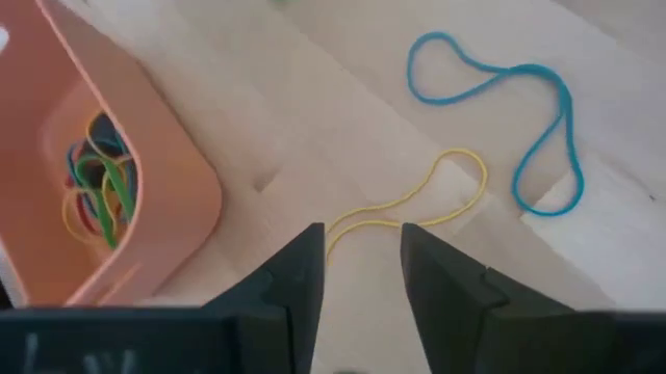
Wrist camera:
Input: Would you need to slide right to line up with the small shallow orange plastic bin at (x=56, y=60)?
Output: no
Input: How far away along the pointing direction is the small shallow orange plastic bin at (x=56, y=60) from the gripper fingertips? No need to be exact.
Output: 18 centimeters
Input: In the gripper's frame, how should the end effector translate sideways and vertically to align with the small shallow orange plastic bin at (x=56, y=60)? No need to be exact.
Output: left by 22 centimeters / up by 6 centimeters
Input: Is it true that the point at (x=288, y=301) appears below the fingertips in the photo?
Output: yes
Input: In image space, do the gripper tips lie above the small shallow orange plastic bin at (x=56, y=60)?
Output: no
